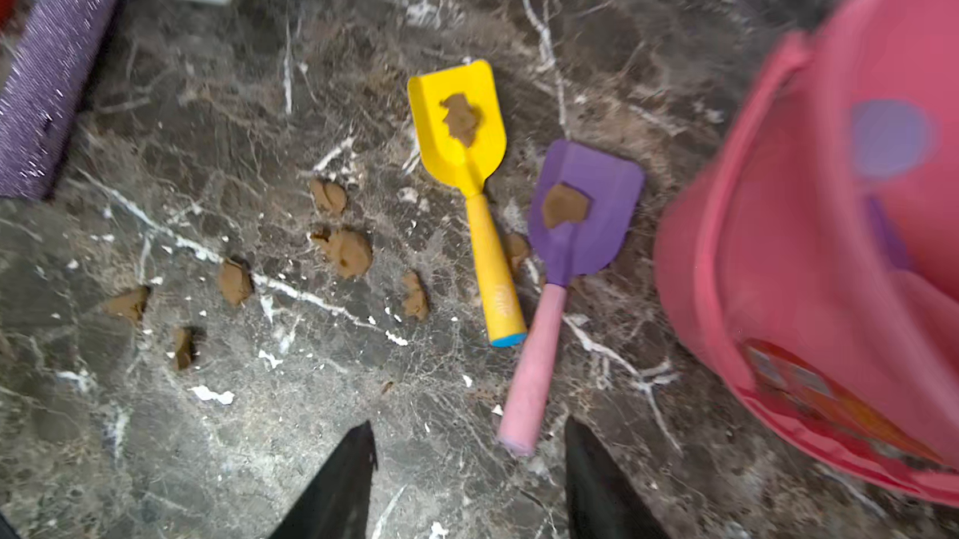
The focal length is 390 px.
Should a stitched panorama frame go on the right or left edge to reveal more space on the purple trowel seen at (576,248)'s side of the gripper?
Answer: right
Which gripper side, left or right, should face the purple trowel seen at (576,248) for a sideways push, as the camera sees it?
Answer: right
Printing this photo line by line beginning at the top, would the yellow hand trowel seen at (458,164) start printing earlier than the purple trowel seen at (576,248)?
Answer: yes
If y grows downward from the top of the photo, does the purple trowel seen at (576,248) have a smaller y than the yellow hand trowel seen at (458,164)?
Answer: no
